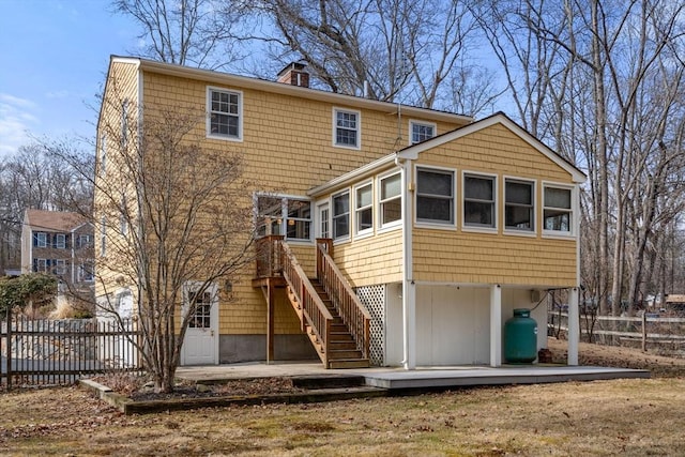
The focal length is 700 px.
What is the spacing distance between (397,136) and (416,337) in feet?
21.9

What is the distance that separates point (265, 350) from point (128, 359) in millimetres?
3344

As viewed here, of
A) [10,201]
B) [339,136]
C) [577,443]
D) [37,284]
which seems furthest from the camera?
[10,201]

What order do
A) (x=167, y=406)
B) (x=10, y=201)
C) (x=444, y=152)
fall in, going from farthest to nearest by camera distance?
(x=10, y=201) > (x=444, y=152) > (x=167, y=406)

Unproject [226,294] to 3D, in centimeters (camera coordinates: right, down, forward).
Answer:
(-260, 149, 1573)

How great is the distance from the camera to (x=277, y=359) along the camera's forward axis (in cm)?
1753

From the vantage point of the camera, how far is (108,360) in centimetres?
1483

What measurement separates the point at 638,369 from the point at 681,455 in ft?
28.6

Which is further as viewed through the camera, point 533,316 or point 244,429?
point 533,316

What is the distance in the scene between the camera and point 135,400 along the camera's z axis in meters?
10.1

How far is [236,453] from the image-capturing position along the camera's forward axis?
726cm

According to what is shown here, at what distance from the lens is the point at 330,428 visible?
861 centimetres

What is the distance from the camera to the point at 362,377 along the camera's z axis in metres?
12.5

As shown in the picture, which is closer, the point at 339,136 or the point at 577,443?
the point at 577,443

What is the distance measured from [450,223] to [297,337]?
17.5 ft

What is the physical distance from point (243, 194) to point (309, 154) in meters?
3.15

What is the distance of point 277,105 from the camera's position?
1836 cm

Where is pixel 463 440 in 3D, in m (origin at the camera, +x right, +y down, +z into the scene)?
(1.36, 2.37, 7.84)

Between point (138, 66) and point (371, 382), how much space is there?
9481 millimetres

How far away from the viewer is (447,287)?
16.1 metres

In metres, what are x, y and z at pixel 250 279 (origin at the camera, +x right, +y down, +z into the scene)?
(-2.29, 1.29, 17.58)

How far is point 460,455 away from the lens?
711cm

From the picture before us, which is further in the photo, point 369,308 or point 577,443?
point 369,308
